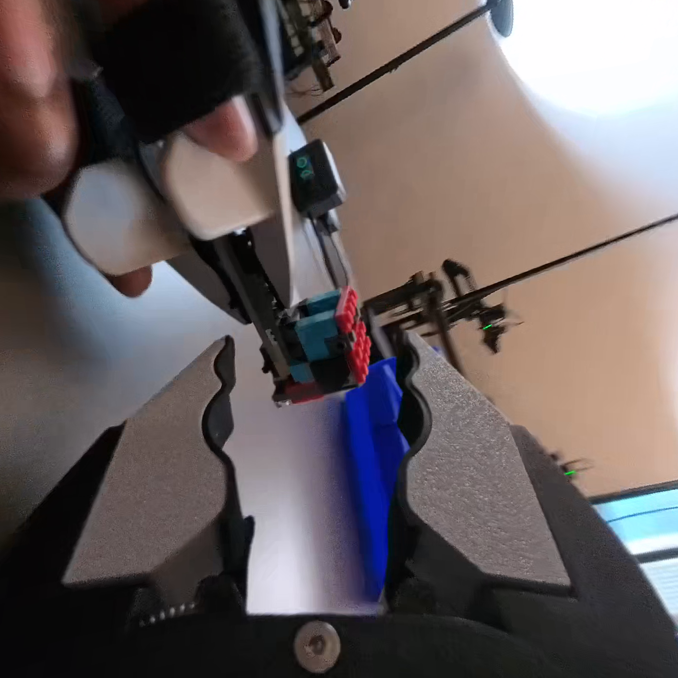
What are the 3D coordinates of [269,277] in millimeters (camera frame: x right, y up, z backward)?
(-29, 23, -159)

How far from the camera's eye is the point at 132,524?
2.53 inches

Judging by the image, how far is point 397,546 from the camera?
7.4 centimetres

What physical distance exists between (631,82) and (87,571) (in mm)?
3450

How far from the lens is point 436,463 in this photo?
0.270 feet

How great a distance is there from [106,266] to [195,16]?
0.067 meters

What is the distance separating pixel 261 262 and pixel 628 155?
10.277ft

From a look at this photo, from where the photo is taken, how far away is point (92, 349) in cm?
13.3

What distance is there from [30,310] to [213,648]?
11.8 cm

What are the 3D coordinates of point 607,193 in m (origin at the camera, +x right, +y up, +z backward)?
(1.599, 0.843, -2.561)

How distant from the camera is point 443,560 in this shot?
6.4cm

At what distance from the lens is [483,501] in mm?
74

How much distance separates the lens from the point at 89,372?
12.8 cm

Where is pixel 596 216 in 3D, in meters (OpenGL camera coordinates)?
(1.548, 0.715, -2.564)

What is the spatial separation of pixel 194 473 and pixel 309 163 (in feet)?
1.643

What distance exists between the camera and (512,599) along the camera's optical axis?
0.190 ft

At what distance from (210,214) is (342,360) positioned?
0.245ft

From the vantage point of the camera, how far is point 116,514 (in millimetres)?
65
